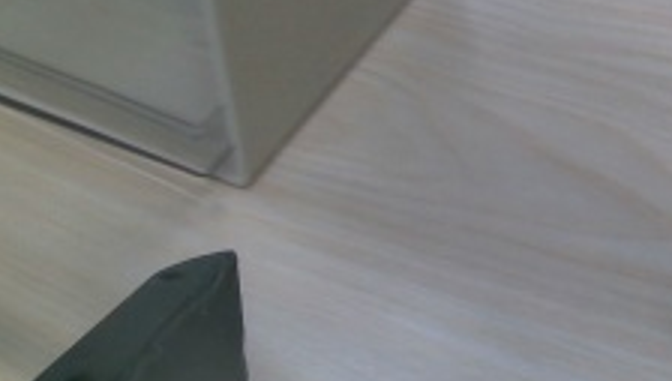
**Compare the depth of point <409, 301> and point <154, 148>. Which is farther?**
Point <154, 148> sits farther back.

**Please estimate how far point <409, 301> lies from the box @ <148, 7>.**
About 15.7 centimeters apart.

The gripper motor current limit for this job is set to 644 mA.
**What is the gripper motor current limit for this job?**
644 mA

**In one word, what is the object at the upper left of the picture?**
Box

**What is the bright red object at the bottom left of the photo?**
It is dark, not red.

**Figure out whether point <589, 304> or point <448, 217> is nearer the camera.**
It's point <589, 304>.

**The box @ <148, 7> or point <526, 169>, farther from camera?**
The box @ <148, 7> is the more distant one.

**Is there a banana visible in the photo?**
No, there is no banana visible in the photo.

